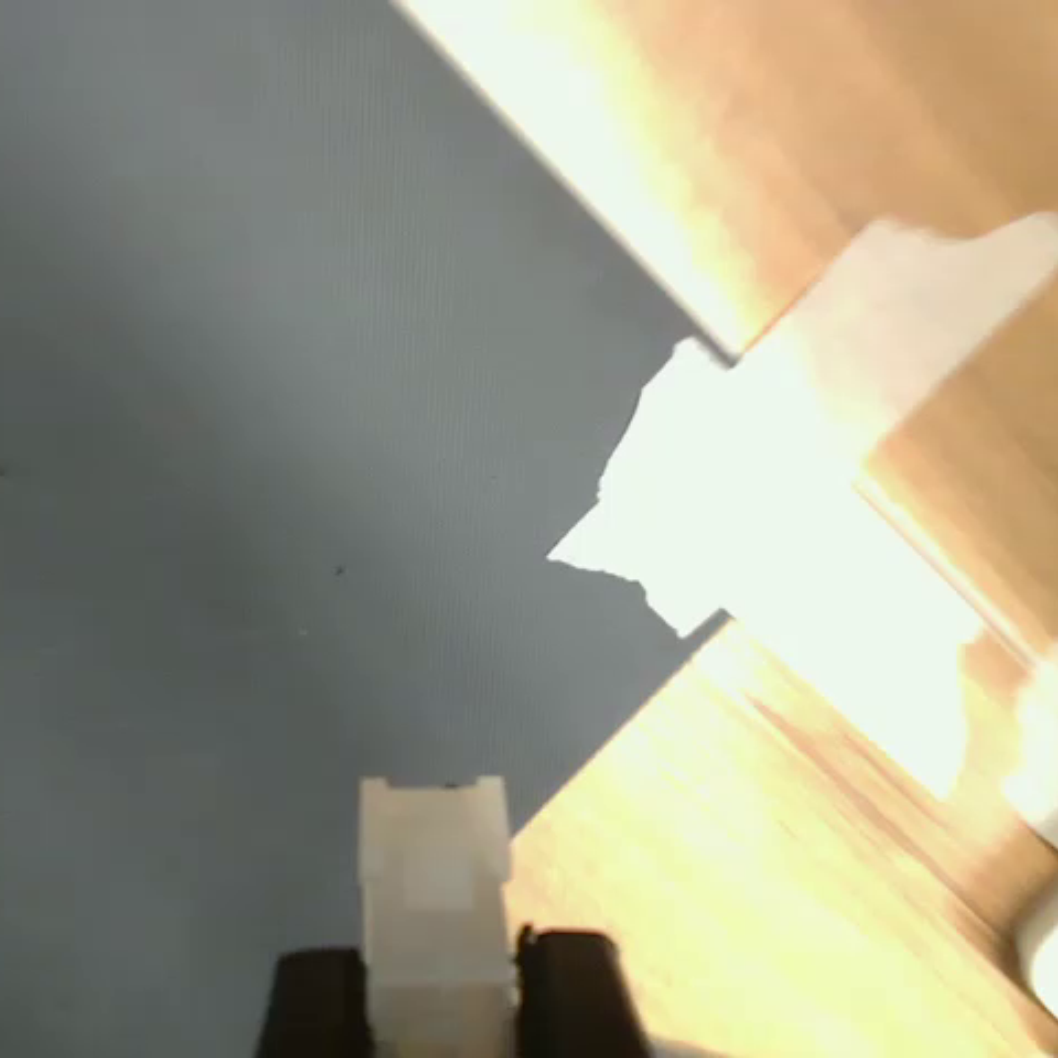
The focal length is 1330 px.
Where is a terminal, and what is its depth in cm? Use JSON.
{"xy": [435, 893], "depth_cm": 10.1}
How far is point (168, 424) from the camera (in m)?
0.223
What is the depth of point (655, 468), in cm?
23.6
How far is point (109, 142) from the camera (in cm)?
21.0
